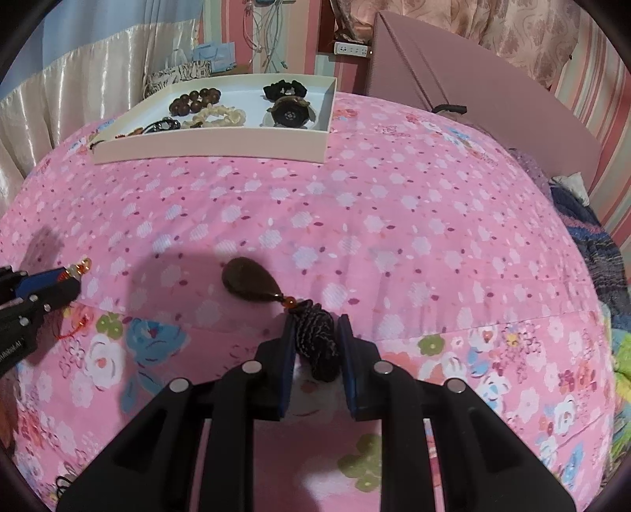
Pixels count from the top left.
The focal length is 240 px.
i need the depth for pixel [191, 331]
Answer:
11.7 centimeters.
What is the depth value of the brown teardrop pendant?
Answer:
13.6 centimeters.
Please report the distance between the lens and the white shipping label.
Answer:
White shipping label not found.
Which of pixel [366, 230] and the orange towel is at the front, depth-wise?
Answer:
Not in frame.
